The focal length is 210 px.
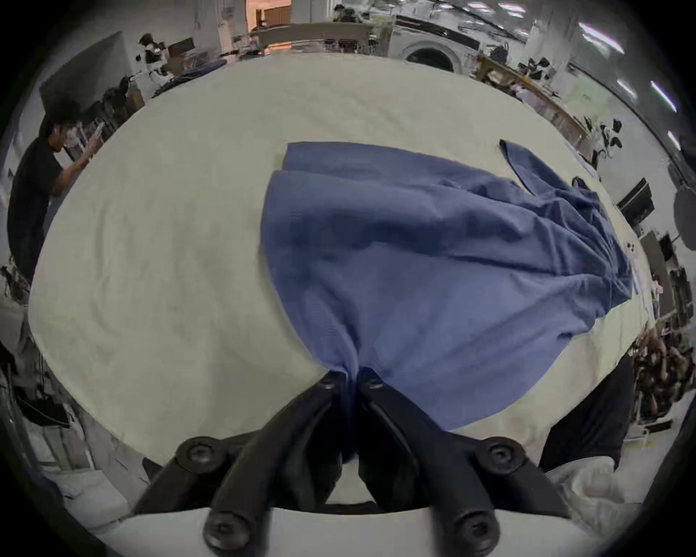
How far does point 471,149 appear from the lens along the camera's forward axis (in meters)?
0.206

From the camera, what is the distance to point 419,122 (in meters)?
0.214

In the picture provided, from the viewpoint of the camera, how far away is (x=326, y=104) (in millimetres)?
210

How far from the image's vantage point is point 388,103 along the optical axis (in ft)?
0.756

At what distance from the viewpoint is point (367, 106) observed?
0.218 m

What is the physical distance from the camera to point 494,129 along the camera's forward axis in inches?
10.18

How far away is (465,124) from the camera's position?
0.239 meters

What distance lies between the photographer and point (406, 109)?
0.228m
